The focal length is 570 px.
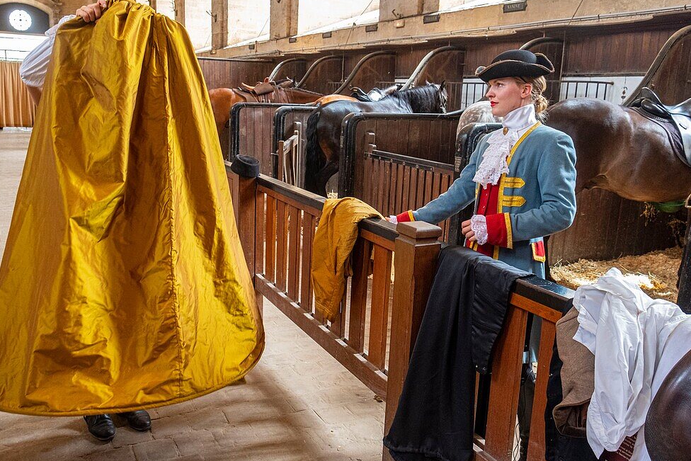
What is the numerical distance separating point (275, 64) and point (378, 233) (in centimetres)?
1216

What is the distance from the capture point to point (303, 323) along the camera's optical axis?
2.59 m

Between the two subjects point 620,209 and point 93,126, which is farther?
point 620,209

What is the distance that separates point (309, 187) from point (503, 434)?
475cm

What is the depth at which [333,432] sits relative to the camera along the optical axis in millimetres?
2504

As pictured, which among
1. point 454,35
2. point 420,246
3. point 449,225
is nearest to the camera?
point 420,246

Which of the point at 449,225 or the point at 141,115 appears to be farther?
the point at 449,225

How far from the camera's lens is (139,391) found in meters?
1.73

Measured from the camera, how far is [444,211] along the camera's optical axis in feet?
7.27

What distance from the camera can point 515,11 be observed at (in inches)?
268

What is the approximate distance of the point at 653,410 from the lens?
1.05 meters

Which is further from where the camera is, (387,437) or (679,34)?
(679,34)

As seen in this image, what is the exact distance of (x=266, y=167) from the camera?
652 centimetres

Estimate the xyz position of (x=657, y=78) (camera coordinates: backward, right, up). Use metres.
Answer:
(-5.03, 2.72, 1.33)

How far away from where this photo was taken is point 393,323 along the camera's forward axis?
187cm

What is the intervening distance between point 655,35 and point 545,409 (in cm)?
545

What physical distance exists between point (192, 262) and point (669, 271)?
13.9ft

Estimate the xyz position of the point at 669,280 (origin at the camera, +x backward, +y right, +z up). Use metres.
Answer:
(-4.56, 2.55, -0.39)

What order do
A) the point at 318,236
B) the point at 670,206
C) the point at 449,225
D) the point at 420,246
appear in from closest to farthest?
the point at 420,246 → the point at 318,236 → the point at 449,225 → the point at 670,206

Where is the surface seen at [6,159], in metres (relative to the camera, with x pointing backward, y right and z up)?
(-10.60, -6.40, 1.33)

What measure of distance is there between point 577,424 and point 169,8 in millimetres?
23535

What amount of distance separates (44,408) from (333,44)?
31.8 feet

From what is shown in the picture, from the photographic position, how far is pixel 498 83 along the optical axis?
1910 mm
